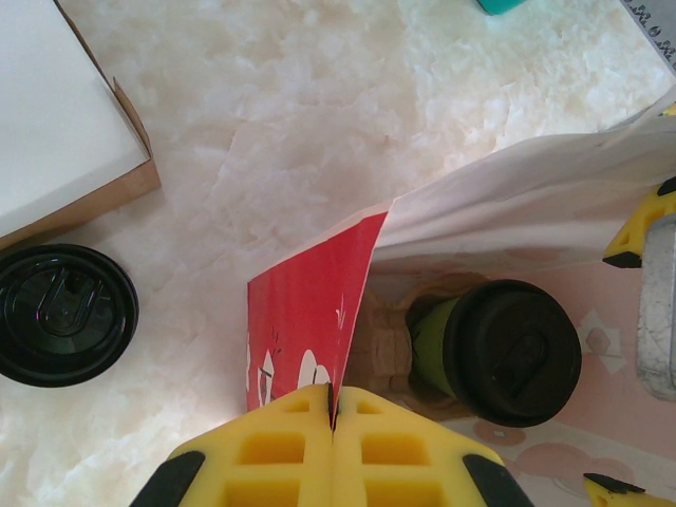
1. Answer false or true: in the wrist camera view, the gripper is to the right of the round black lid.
false
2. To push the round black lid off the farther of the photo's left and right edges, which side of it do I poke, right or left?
right
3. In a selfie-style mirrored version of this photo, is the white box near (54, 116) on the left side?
no
